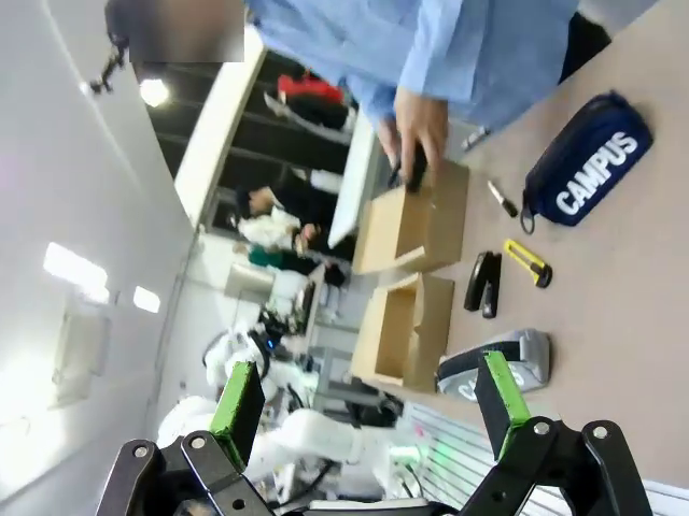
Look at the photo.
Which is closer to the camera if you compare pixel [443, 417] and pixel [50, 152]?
Pixel [443, 417]

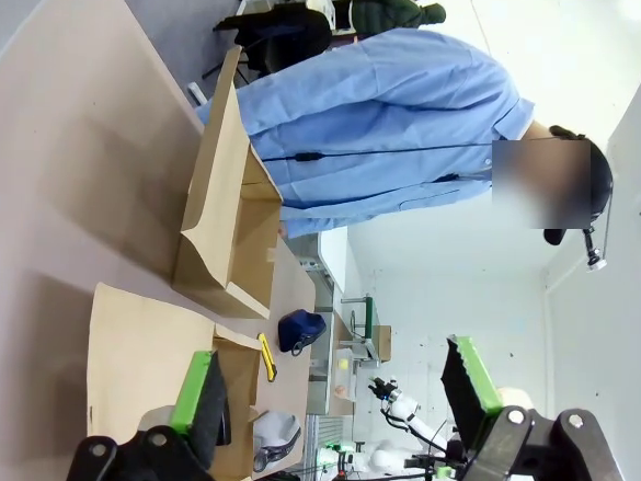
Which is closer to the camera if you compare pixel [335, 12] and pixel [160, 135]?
Pixel [160, 135]

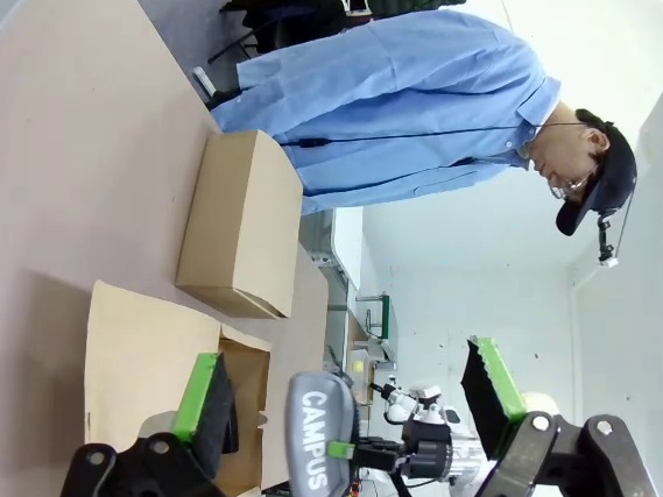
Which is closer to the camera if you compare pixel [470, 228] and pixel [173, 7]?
Pixel [173, 7]

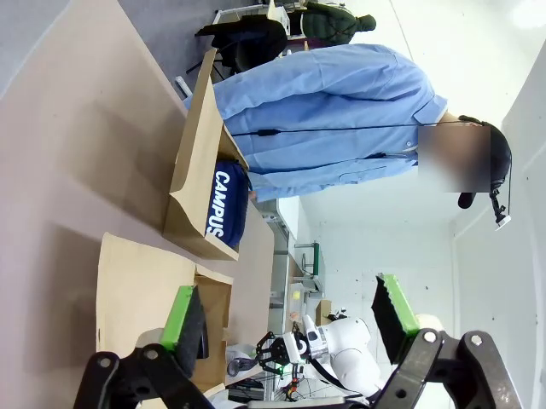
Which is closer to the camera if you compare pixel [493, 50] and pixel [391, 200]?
Pixel [493, 50]

